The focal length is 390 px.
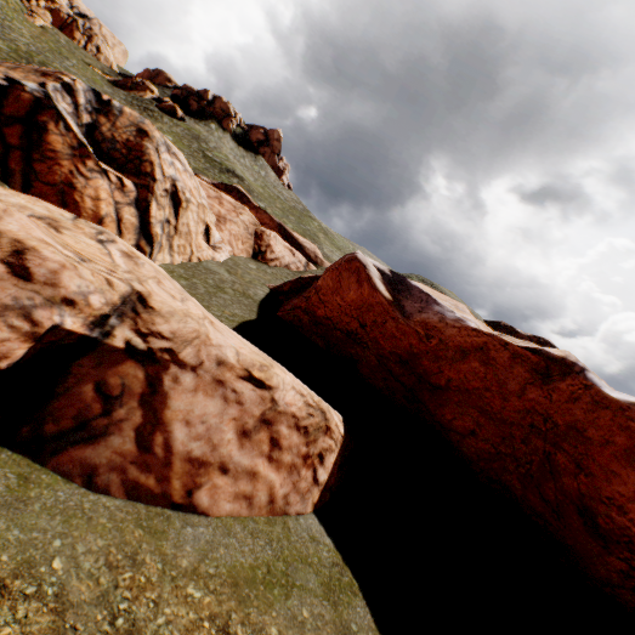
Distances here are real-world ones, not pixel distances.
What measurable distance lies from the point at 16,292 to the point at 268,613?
797cm

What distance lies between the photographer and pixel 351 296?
1965cm

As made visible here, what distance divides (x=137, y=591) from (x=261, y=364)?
580cm

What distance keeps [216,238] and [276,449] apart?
19828mm

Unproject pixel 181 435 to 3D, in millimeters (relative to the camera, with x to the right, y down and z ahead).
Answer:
(-3133, 2719, 9404)

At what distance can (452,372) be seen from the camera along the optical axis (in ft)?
55.1

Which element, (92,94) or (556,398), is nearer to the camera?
(556,398)

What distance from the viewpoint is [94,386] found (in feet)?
29.1

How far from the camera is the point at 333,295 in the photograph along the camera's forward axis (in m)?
20.5

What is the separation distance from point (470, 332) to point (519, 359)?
2.13m

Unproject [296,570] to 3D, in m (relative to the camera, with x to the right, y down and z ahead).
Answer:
(-0.43, 5.69, 9.07)

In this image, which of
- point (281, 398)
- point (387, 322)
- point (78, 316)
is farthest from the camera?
point (387, 322)

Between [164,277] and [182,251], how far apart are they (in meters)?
10.1

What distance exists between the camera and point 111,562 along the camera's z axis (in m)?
7.35

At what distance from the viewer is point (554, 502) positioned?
49.3 ft

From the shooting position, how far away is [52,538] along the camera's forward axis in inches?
282

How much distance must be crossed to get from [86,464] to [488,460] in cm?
1518

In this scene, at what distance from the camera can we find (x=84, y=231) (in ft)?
37.4

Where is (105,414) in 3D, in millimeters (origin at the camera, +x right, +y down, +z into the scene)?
(-4558, 2074, 8817)

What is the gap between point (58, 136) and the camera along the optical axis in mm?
16206

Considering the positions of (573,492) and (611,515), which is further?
(573,492)

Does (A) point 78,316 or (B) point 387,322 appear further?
(B) point 387,322

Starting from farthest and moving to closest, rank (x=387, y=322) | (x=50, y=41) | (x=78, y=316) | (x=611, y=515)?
1. (x=50, y=41)
2. (x=387, y=322)
3. (x=611, y=515)
4. (x=78, y=316)
